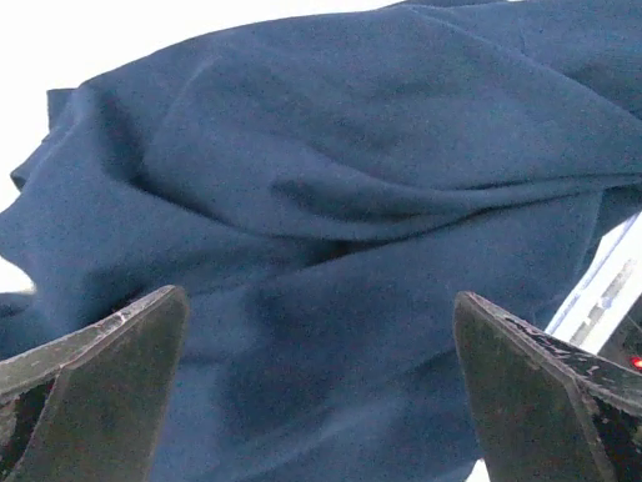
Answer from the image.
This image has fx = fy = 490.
1. Going by depth from the camera, is point 119,59 the nearer one relative to point 184,437?
(1) No
(2) Yes
1
2. Looking at this photo, what's the depth of point 387,113?
(1) 84.6 cm
(2) 50.7 cm
(3) 18.3 cm
(4) 30.5 cm
3
3. What's the distance to point 452,207 from the camera position?
(1) 18.3 cm
(2) 12.8 cm
1
4. whether point 518,368 is farther from the viewer than point 174,447
(1) No
(2) Yes
1
